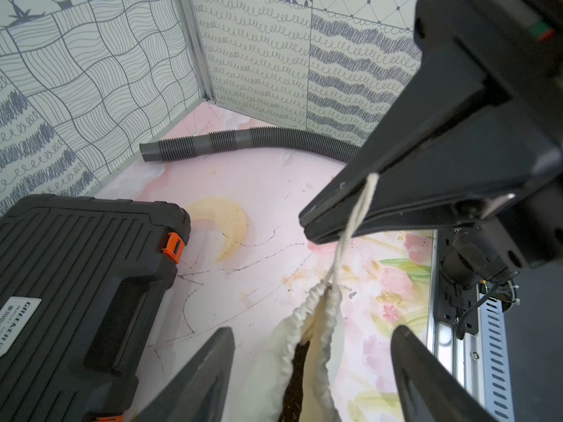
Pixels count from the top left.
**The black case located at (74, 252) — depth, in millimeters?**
Roughly 355 mm

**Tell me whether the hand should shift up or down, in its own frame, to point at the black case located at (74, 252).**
Down

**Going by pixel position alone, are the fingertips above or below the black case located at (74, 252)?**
Below

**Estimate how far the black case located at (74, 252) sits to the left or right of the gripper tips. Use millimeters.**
357 mm to the left

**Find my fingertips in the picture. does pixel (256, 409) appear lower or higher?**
Lower

